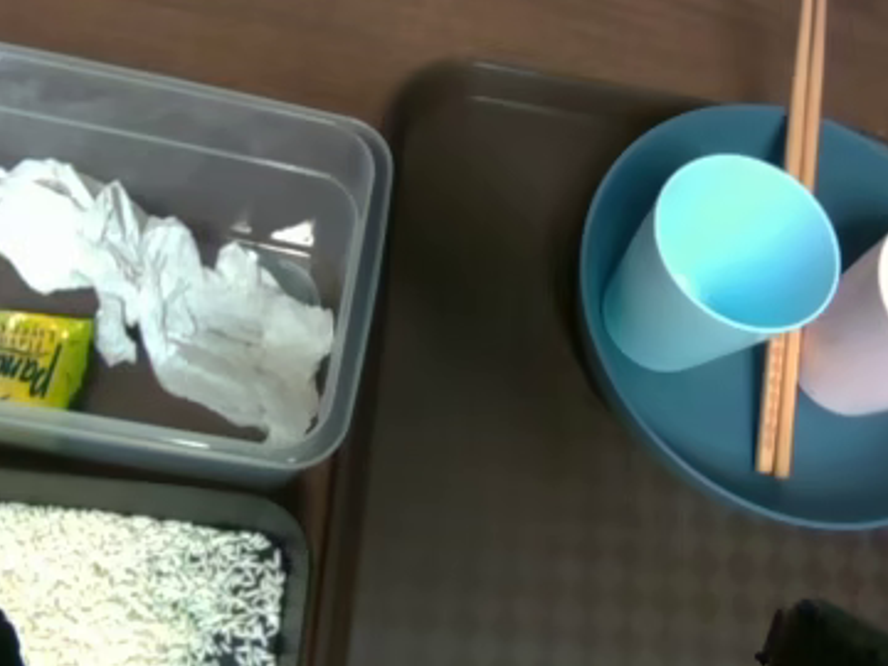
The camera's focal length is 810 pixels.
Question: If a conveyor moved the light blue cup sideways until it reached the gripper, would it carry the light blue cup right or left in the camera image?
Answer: left

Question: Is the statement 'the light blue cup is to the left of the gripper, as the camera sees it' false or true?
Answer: false

